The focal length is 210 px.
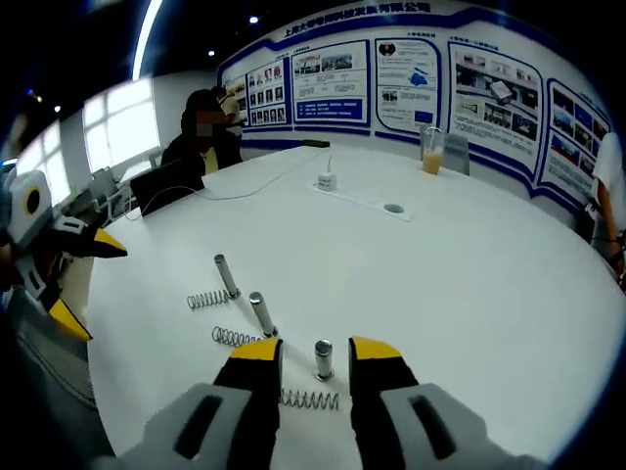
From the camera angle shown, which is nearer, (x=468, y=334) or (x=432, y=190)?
(x=468, y=334)

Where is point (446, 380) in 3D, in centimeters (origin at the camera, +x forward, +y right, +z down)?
(13.0, 12.0, 12.8)

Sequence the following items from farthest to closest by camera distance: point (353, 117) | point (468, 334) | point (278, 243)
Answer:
point (353, 117) > point (278, 243) > point (468, 334)

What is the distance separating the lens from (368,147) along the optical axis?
2.140m

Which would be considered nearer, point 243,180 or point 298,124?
point 243,180

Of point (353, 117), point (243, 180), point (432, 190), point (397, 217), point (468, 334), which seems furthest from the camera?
point (353, 117)

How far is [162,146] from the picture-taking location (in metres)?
3.088

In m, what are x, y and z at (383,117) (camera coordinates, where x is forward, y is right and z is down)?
(1.801, 0.710, -1.321)

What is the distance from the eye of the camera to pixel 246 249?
30.5cm

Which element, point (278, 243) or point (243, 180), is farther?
point (243, 180)

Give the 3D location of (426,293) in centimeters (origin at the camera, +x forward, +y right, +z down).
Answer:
(22.1, 13.5, 6.3)

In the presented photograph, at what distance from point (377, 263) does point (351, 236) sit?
0.236 ft

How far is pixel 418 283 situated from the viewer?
23.5 cm

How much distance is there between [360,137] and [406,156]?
588 millimetres

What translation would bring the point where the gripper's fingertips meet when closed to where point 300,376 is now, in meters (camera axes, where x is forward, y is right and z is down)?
(0.027, -0.018, 0.056)

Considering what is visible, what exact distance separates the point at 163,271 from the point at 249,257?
0.153 meters

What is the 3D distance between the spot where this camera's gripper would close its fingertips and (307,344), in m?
0.066

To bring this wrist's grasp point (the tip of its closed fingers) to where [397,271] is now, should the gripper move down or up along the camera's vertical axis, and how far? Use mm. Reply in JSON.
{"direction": "up", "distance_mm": 23}

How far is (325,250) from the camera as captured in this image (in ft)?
0.976

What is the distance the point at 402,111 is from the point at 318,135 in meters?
1.212

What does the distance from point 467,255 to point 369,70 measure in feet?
7.459

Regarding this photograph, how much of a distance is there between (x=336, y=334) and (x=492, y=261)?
290 millimetres

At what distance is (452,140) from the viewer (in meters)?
1.209

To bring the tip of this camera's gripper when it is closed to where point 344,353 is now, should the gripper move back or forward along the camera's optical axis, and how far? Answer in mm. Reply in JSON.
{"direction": "forward", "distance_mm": 44}

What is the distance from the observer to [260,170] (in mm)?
670

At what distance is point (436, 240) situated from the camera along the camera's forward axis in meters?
0.309

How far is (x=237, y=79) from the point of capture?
2.822 meters
